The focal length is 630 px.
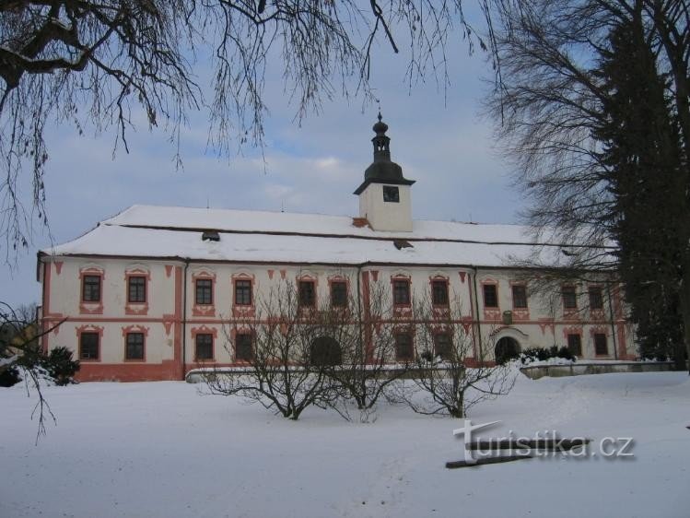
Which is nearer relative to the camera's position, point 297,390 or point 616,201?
point 297,390

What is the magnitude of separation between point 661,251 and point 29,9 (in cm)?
1687

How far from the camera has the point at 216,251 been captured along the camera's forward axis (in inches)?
1239

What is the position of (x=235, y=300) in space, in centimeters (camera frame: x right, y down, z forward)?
(-544, 208, 3125)

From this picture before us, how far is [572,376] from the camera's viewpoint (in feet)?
79.5

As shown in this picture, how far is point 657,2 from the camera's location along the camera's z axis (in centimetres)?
1706

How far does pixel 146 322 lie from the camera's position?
29.6 metres

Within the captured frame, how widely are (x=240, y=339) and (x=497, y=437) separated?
29.1ft

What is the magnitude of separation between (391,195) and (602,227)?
68.6 feet

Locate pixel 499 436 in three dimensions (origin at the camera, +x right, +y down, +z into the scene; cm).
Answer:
(260, 298, 1057)

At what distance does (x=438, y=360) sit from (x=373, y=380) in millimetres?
1728

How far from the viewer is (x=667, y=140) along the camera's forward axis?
58.6ft

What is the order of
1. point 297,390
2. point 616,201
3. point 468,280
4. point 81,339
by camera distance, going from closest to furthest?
point 297,390
point 616,201
point 81,339
point 468,280

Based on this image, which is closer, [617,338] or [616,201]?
[616,201]

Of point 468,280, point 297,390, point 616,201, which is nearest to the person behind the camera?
point 297,390

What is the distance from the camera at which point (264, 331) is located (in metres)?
15.1

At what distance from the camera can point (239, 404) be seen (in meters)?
16.6

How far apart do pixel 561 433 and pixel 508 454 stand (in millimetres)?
2886

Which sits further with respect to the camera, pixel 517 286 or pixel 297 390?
pixel 517 286

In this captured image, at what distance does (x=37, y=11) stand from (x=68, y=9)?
53 cm

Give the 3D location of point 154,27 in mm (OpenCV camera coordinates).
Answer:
(-1705, -2070, 5630)

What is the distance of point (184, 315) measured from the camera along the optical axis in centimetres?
3030

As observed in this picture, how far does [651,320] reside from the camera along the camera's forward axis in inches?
975
